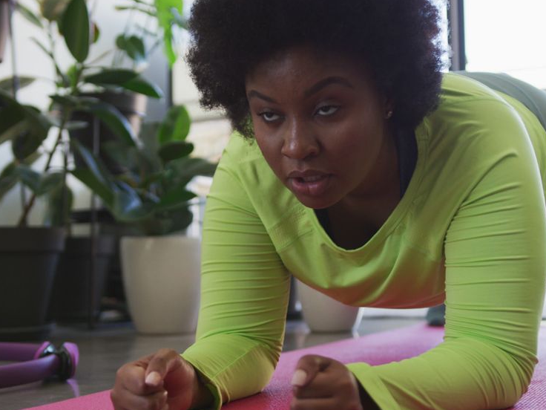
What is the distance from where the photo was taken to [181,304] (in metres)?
2.75

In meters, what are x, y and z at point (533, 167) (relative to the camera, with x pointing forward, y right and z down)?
(0.95, 0.33, -0.05)

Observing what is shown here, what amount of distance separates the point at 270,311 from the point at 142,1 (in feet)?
7.40

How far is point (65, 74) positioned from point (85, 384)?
1799mm

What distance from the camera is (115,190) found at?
2625 mm

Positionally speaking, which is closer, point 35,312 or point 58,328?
point 35,312

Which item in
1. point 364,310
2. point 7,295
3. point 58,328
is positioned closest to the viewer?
point 7,295

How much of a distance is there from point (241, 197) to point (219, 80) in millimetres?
169

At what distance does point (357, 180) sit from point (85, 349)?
5.04 ft

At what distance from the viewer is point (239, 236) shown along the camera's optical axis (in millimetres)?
1100

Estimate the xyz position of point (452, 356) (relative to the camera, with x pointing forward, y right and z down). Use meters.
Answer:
(0.86, 0.20, 0.17)

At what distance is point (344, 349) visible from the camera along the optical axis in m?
1.96

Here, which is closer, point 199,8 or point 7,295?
point 199,8

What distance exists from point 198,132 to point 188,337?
182 centimetres

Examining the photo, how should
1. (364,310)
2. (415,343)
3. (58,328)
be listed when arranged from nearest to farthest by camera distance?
(415,343) < (58,328) < (364,310)

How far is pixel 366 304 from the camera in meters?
1.22

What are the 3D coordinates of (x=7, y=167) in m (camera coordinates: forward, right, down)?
(2.65, -0.92, -0.13)

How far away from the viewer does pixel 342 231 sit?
107 cm

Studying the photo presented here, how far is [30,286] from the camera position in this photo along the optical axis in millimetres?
2455

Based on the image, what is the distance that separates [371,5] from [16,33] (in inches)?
108

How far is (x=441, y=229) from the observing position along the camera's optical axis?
3.22 ft

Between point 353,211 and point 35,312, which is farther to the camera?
point 35,312

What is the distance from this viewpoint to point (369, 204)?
105cm
